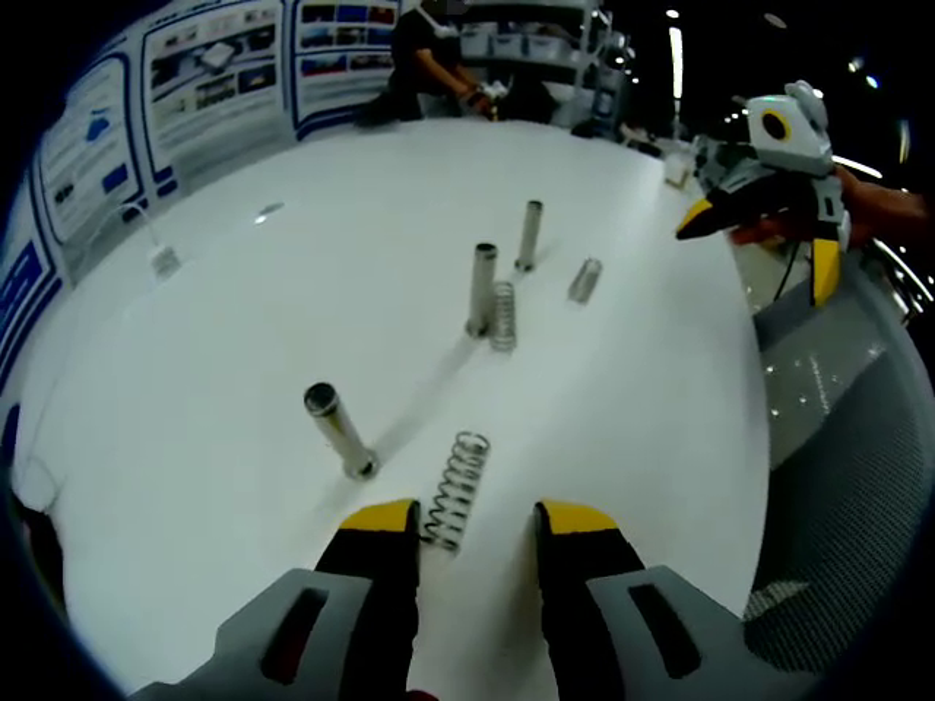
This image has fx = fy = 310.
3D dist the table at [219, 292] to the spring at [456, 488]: 26.2 cm
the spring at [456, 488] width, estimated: 1.7 cm
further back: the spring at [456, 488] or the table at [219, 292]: the table
